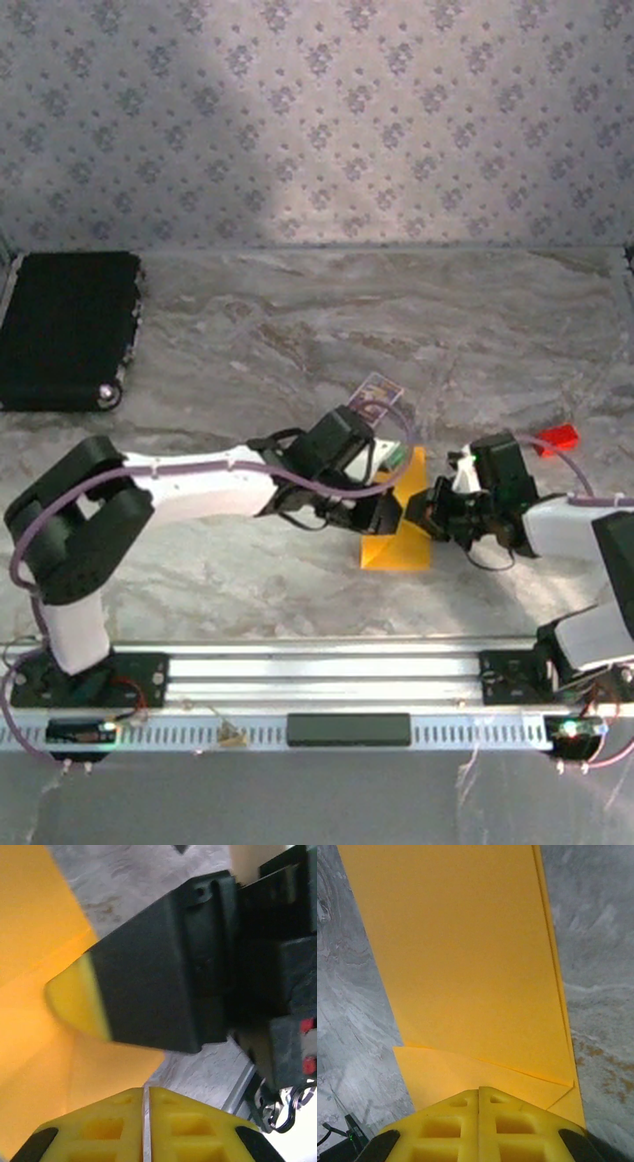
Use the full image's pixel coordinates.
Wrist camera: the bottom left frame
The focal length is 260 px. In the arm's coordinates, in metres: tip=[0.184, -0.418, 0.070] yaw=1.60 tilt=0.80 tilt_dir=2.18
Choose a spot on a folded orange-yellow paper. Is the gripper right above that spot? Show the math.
Folded orange-yellow paper: pixel (0, 990)
Spot straight below the gripper: (77, 1067)
Error right in the picture ≈ -0.035 m
Error up in the picture ≈ 0.041 m
Picture right, in the arm's axes = (cos(yaw), sin(yaw)) = (cos(1.60), sin(1.60)) = (-0.029, 1.000)
Picture up, in the arm's axes = (-sin(yaw), cos(yaw)) = (-1.000, -0.029)
Move = error right × picture right + error up × picture up = -0.035 × (-0.029, 1.000) + 0.041 × (-1.000, -0.029) = (-0.040, -0.036) m
New position = tip + move = (0.184, -0.418) + (-0.040, -0.036) = (0.144, -0.454) m
Length of the move = √((-0.040)² + (-0.036)²) = 0.054 m
Lined up (within 0.02 m)? 0.054 ≥ 0.02, so no
